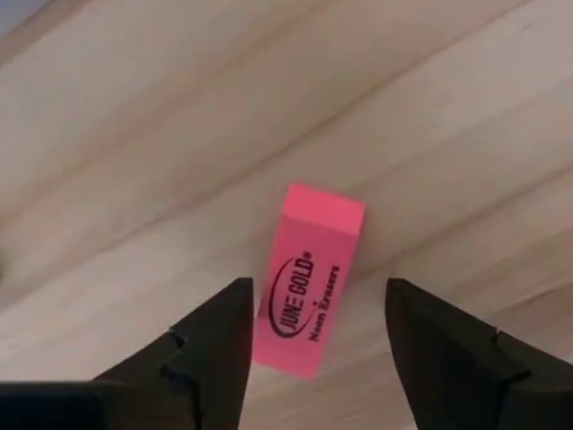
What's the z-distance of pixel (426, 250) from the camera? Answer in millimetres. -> 104 millimetres
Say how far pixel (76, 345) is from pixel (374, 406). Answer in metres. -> 0.094 metres
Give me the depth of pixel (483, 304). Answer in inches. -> 4.1 inches
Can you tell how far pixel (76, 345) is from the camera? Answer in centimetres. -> 13.2 centimetres
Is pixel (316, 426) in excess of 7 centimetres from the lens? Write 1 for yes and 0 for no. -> 1
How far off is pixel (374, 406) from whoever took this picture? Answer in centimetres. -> 11.8 centimetres
